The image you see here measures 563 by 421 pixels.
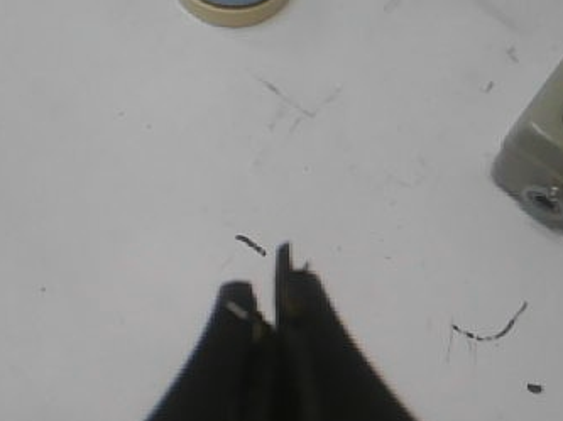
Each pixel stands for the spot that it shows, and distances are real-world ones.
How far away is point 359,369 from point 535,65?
0.364 metres

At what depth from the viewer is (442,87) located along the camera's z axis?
0.411 m

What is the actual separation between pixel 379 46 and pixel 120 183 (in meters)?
0.148

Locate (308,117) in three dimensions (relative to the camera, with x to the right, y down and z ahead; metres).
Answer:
(0.013, -0.044, 0.397)

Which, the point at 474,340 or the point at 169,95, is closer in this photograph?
the point at 474,340

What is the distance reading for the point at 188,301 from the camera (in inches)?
13.98

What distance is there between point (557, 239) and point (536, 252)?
0.041ft

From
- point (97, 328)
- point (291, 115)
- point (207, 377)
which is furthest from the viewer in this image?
point (291, 115)

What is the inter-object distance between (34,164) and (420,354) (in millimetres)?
187

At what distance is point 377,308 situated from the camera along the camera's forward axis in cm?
36.2

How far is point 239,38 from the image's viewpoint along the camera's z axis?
41.1 cm

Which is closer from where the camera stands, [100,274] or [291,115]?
[100,274]

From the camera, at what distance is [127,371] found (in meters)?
0.341

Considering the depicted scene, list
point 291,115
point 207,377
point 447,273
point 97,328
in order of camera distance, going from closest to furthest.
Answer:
point 207,377 < point 97,328 < point 447,273 < point 291,115

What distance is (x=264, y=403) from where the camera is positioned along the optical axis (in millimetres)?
90

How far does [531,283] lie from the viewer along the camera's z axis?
37.3 cm

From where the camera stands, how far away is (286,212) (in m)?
0.376

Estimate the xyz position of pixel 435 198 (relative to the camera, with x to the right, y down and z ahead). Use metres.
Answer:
(0.070, -0.006, 0.386)

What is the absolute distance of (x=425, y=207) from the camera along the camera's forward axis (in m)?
0.383

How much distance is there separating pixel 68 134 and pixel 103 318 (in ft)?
0.291

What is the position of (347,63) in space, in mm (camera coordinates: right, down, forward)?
(33, -73, 411)

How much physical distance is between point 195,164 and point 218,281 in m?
0.056

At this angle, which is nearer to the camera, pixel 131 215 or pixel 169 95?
pixel 131 215
